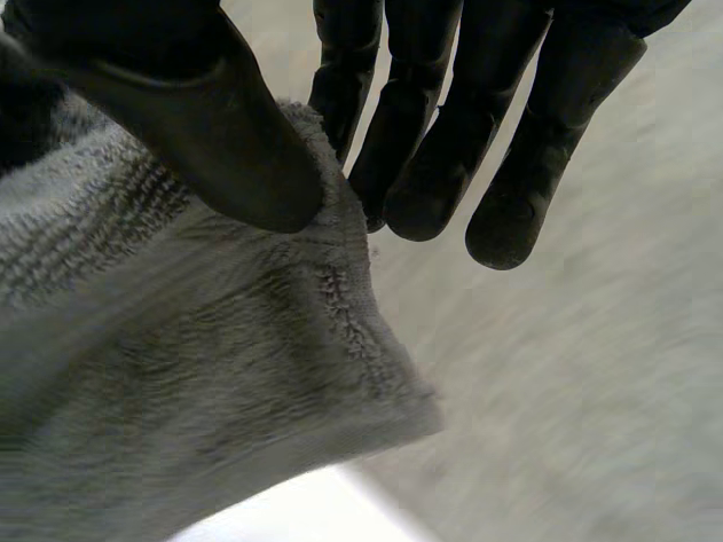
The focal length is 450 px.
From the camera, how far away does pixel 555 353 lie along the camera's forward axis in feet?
1.79

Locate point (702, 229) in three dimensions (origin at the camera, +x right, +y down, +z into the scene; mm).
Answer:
(385, -46, 506)

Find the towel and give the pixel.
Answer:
(169, 362)

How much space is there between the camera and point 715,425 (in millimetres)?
483

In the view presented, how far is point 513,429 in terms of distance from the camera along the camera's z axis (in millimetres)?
555

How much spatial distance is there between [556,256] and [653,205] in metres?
0.12

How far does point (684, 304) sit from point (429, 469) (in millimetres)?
361

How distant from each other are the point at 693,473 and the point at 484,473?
8.71 inches

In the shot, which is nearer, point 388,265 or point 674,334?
point 674,334

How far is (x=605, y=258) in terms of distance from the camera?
0.54m

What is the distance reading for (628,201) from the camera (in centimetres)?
53.5

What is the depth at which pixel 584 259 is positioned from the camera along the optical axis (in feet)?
1.79

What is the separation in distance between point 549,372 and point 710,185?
280 mm

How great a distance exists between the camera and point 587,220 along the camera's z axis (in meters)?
0.55

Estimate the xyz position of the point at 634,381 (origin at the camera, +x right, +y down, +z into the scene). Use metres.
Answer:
(0.311, 0.126, 0.514)

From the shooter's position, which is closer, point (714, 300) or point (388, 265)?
point (714, 300)

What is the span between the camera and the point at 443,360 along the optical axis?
1.948ft
